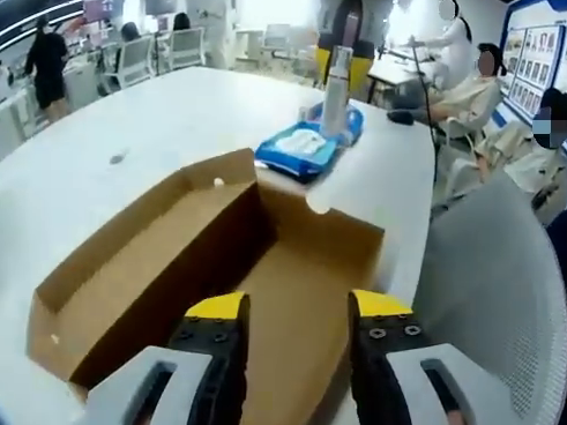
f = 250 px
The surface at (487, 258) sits 21.6cm from the camera.
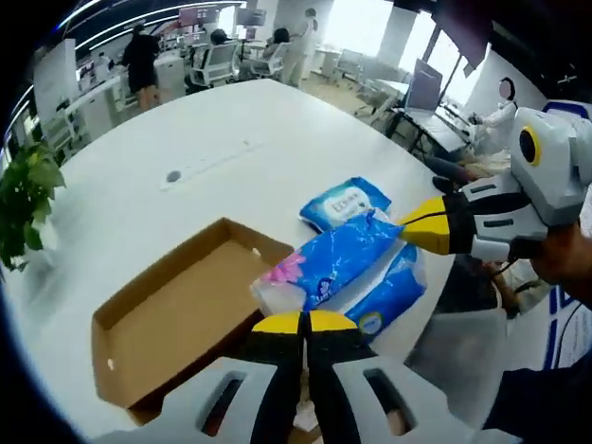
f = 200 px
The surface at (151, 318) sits 20.0cm from the camera.
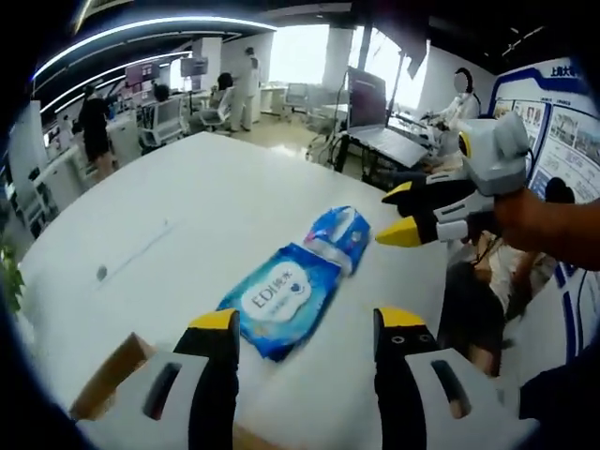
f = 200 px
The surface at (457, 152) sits 120.9cm from the camera.
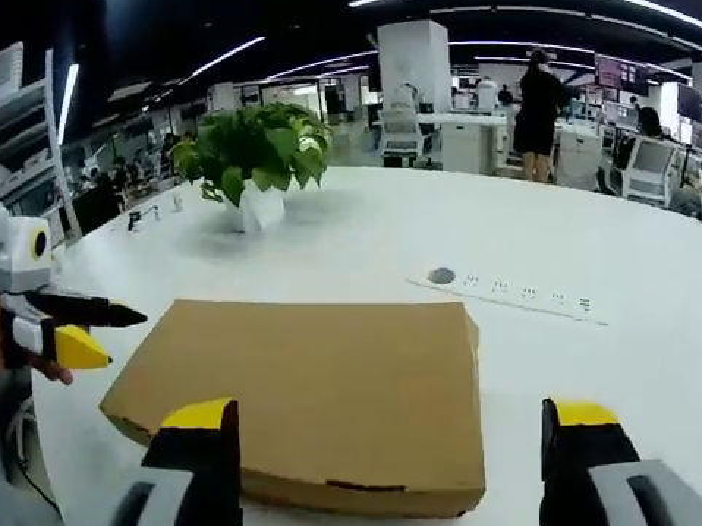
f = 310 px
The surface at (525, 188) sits 73.4cm from the camera.
